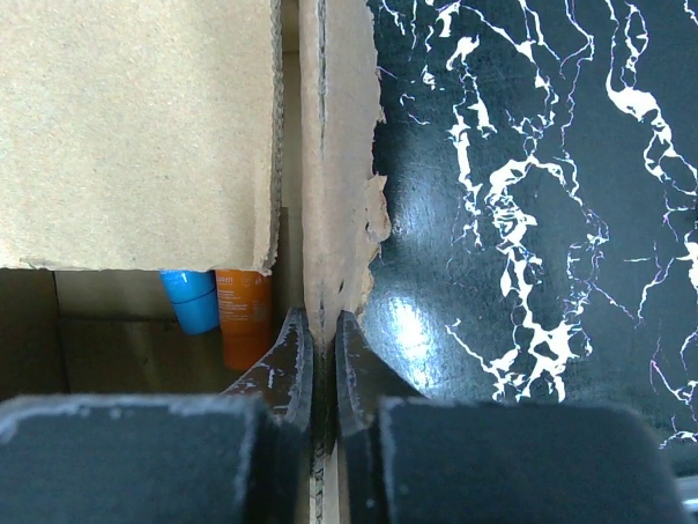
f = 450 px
> Suppose the smooth blue tube near (191, 289) gets bumped rightward in the photo. Does that move it toward the centre?
[A] no
[B] yes
[B]
> Would lifting the orange tube near (244, 290) straight up in the picture leave it on the left side of the image?
[A] yes
[B] no
[A]
> For a person standing where the camera is and facing the same way, which hand, right or left, is farther from the orange tube near (244, 290)?
[A] left
[B] right
[B]
